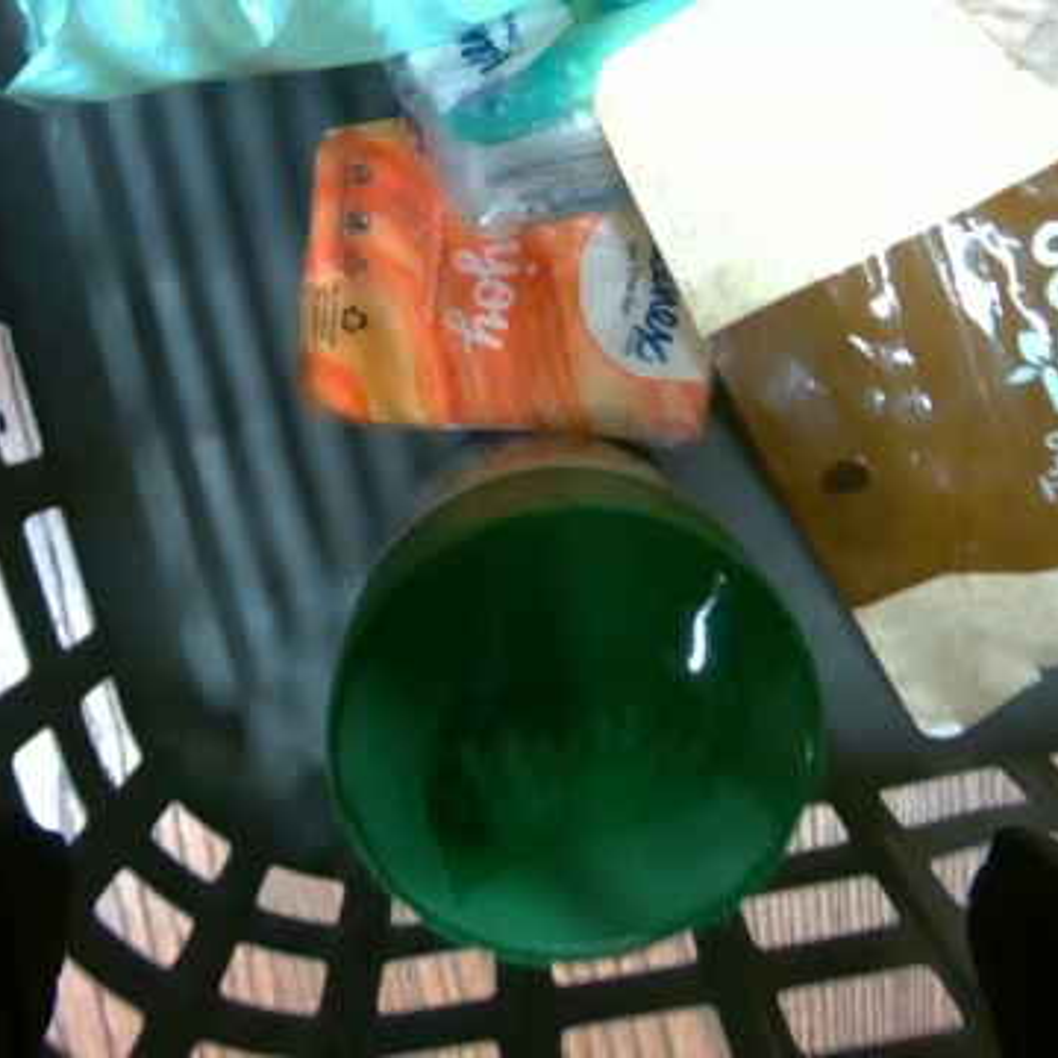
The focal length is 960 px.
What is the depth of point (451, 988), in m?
0.17
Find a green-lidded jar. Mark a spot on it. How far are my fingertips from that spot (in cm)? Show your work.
Where the fingertips would meet: pixel (501, 870), depth ≈ 9.5 cm
Green-lidded jar: pixel (577, 736), depth ≈ 12.6 cm
Ahead = object depth - fingertip depth = 12.6 - 9.5 = 3.1 cm
Right of the fingertips ≈ 1.0 cm
Down from the fingertips ≈ -0.7 cm
Distance = sqrt(ahead^2 + right^2 + down^2) = sqrt(3.1^2 + 1.0^2 + (-0.7)^2) = 3.3 cm
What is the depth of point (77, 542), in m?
0.18
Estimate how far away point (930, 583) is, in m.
0.18
